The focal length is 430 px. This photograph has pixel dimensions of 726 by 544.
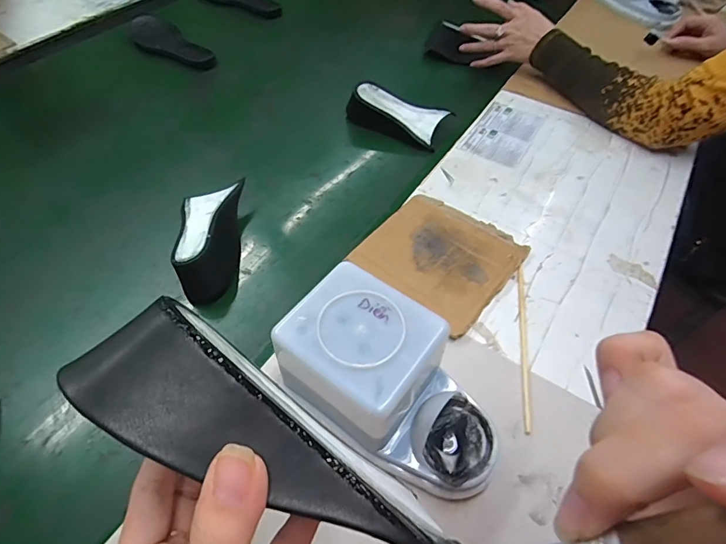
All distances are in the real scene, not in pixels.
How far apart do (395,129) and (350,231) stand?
0.663 ft

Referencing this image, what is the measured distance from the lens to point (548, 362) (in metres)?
0.427

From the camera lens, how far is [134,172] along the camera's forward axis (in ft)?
1.950

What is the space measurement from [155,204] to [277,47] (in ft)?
1.518

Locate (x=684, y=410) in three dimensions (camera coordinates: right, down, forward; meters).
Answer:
(0.084, 0.037, 0.116)

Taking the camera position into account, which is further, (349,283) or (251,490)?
(349,283)

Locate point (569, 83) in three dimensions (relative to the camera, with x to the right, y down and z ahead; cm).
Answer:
(32.0, -29.5, 68.4)

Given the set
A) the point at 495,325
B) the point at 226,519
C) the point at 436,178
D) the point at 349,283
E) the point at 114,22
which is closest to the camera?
the point at 226,519

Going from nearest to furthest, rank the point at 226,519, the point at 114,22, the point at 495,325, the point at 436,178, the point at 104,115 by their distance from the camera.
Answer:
the point at 226,519, the point at 495,325, the point at 436,178, the point at 104,115, the point at 114,22

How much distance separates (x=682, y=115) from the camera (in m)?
0.578

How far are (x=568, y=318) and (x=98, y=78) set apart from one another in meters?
0.838

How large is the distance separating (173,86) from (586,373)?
2.437 ft

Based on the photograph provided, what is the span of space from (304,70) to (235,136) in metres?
0.233

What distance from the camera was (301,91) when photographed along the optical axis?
0.761 meters

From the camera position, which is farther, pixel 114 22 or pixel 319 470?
pixel 114 22

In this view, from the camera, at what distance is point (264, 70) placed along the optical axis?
78.9cm

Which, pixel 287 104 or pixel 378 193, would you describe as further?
pixel 287 104

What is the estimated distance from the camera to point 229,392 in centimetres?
15.3

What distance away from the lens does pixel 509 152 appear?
2.067ft

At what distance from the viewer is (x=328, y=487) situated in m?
0.150

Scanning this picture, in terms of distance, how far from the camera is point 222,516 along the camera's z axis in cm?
13.3

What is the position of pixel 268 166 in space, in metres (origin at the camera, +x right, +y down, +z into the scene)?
(-0.140, -0.154, 0.627)

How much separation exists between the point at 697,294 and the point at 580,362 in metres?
0.612
